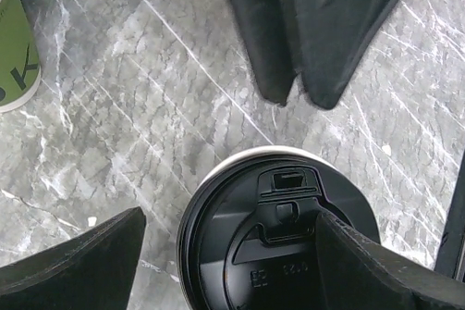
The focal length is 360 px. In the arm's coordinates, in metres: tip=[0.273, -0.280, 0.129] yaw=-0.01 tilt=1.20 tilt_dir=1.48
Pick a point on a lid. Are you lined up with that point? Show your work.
Lid: pixel (247, 251)
Spot straight below the gripper: (228, 220)
Offset right in the image ≈ 0.006 m
Offset up in the image ≈ -0.013 m
Image right, in the arm's axes = (cos(yaw), sin(yaw)) = (cos(-0.01), sin(-0.01)) = (1.000, -0.010)
Image up, in the arm's axes = (-sin(yaw), cos(yaw)) = (0.010, 1.000)
Move = offset right × image right + offset up × image up = 0.006 × (1.000, -0.010) + (-0.013) × (0.010, 1.000) = (0.006, -0.013) m
Target = tip + move = (0.273, -0.280) + (0.006, -0.013) = (0.279, -0.293) m
Distance to move = √(0.006² + (-0.013)²) = 0.014 m
Lined up (within 0.02 m)? 0.014 < 0.02, so yes
